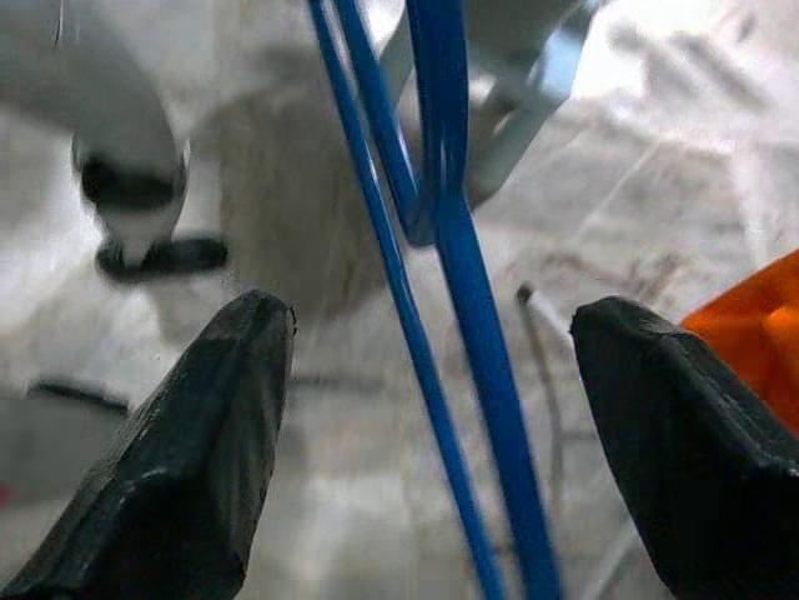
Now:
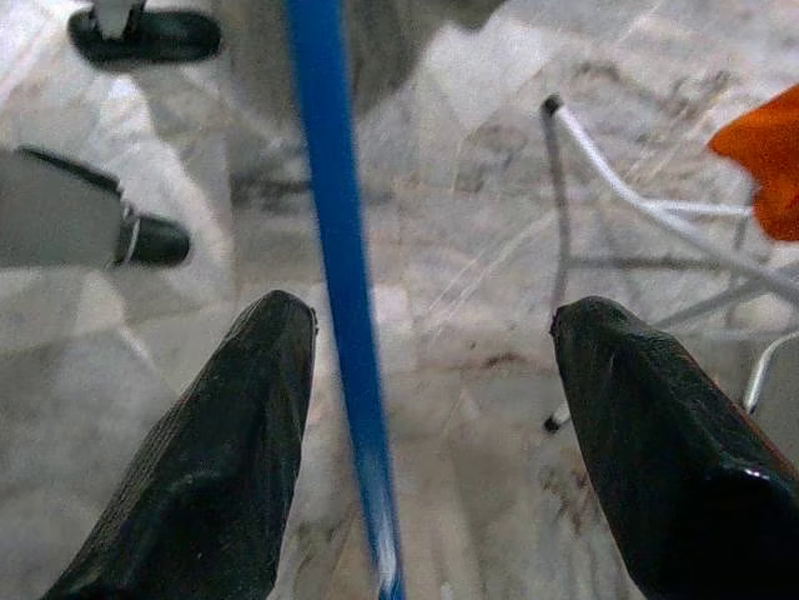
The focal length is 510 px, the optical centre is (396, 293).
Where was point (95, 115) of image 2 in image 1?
[108, 327]
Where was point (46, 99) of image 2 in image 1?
[65, 317]
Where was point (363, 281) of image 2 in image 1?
moved
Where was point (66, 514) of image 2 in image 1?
out of view
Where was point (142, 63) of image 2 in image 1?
[156, 277]
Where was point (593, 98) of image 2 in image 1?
[562, 282]
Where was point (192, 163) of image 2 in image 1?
hidden
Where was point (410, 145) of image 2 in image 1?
[398, 335]
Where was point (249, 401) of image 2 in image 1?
on the gripper
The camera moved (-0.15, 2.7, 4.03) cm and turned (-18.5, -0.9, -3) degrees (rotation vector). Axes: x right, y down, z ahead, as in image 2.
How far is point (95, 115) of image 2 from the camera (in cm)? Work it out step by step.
In image 1: (108, 327)
Lens distortion: small
Corrected for the turn = (108, 327) rotated by (18.5, 0.9, 3) degrees = (111, 144)
Disparity in y = 144 - 115 = 29 px
Pixels from centre = 144 - 293 = -149 px
Depth = (focal length * move down - pixels from centre * move ahead) / disparity = (510 * 2.7 - (-149) * 4.03) / 29 = (1377 - (-600.47)) / 29 = 1977.47 / 29 = 68.2 cm
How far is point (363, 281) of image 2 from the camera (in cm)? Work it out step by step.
In image 1: it moved, so can't triangulate
Depth by eye ~ 11.2 cm
